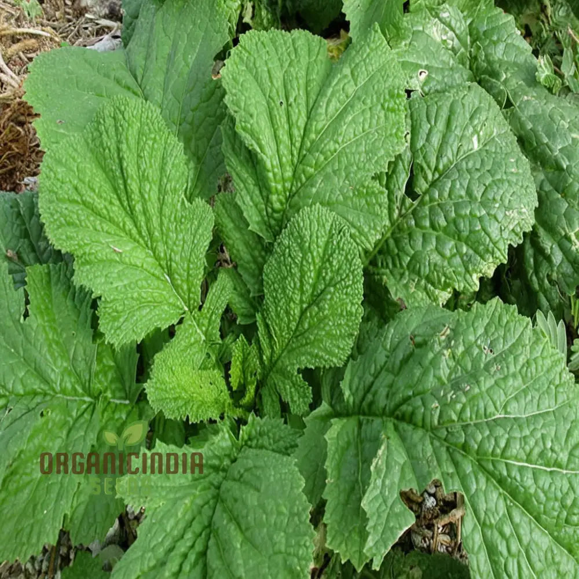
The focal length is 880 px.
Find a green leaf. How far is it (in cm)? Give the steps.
Location: (128, 219)
Edges: (101, 109), (154, 326)
Apparent size = √((154 - 101)² + (326 - 109)²) = 223 px
Real size ≈ 15.0 cm
Distance = focal length × real size / apparent size = 880 × 15.0 / 223 = 59.2 cm
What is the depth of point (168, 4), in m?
0.650
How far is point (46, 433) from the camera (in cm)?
59.4
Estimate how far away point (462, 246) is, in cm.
60.2
